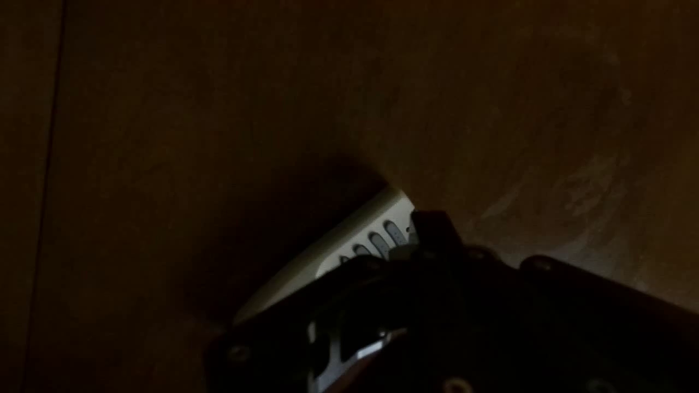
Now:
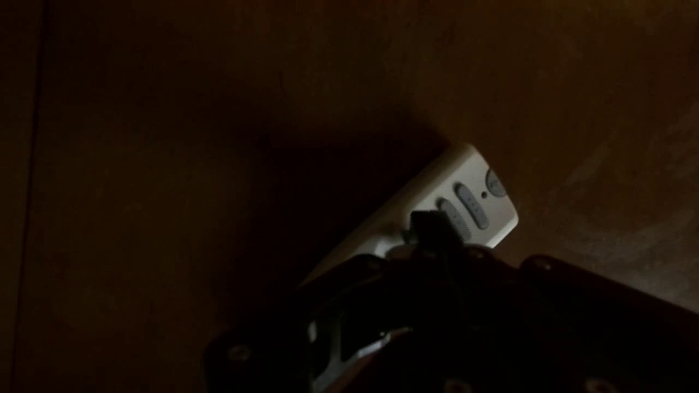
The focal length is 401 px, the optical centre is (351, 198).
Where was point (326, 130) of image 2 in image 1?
[283, 172]
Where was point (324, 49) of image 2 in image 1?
[283, 106]
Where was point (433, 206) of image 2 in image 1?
[366, 239]
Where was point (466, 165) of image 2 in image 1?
[395, 206]
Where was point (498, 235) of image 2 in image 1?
hidden
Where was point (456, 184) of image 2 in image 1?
[386, 221]
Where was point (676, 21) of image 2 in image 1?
[585, 88]
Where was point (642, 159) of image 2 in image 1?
[546, 200]
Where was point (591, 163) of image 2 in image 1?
[503, 202]
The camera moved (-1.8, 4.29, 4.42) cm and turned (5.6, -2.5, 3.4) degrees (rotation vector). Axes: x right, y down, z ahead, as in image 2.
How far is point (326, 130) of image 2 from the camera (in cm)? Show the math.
Match in image 1: (283, 172)
Lens distortion: small
Corrected for the turn = (283, 172) rotated by (-5.6, 2.5, -3.4) degrees = (301, 215)
Parallax in y = 215 − 130 = 85 px
Pixels from centre = 215 − 198 = 17 px
Depth = (focal length × move down − pixels from centre × move ahead) ÷ parallax = (401 × 4.29 − 17 × 4.42) ÷ 85 = (1720.29 − 75.14) ÷ 85 = 1645.15 ÷ 85 = 19.4 cm
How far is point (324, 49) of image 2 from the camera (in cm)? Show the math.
Match in image 1: (283, 106)
Lens distortion: small
Corrected for the turn = (283, 106) rotated by (-5.6, 2.5, -3.4) degrees = (298, 150)
Parallax in y = 150 − 49 = 101 px
Pixels from centre = 150 − 198 = -48 px
Depth = (focal length × move down − pixels from centre × move ahead) ÷ parallax = (401 × 4.29 − (-48) × 4.42) ÷ 101 = (1720.29 − (-212.16)) ÷ 101 = 1932.45 ÷ 101 = 19.1 cm
